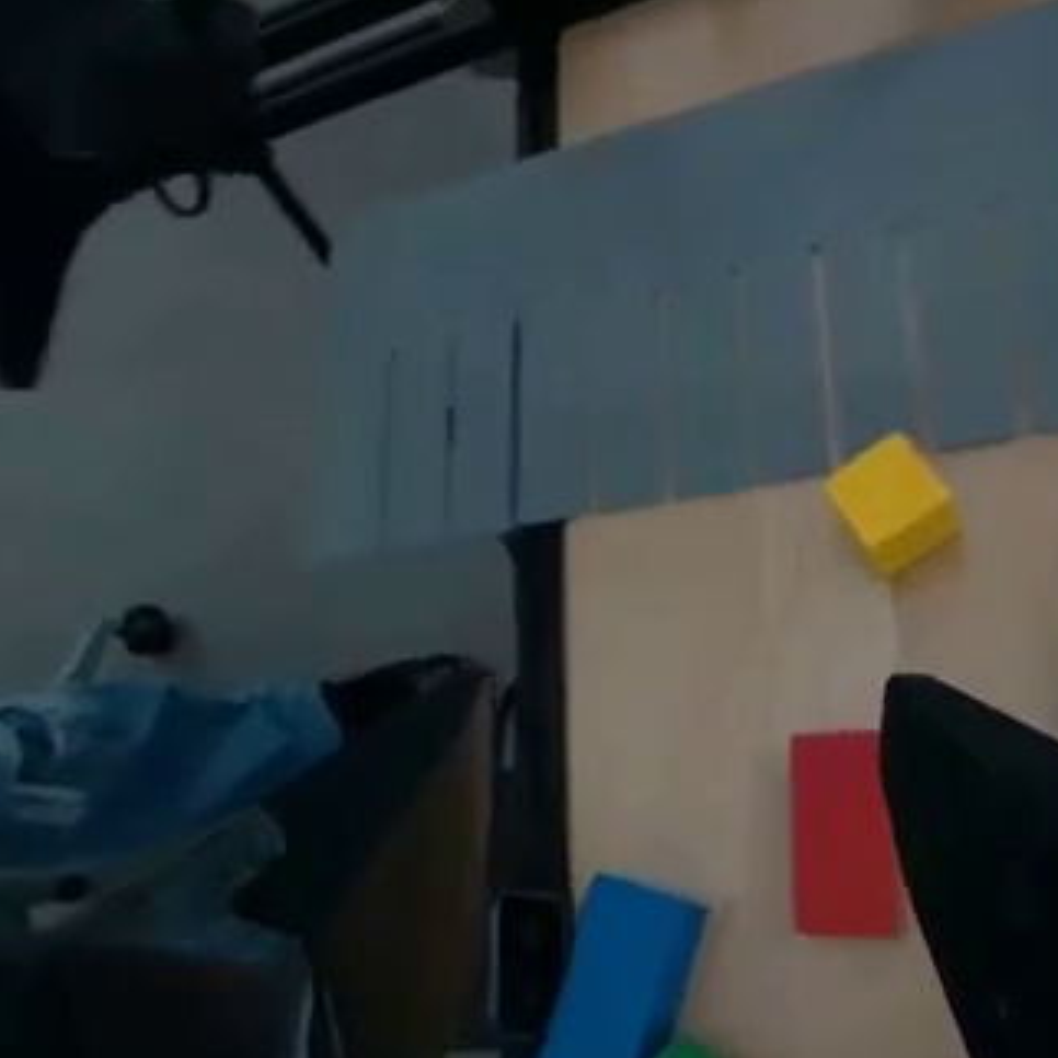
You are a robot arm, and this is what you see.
Query: If this image were projected onto a thin screen and watched from behind the screen, would the blue block at (635, 928) appear to the left or right of the red block at (849, 892)?
Result: right
Query: Would pushing the blue block at (635, 928) toward the red block at (849, 892) send it rightward in this image?
Result: yes
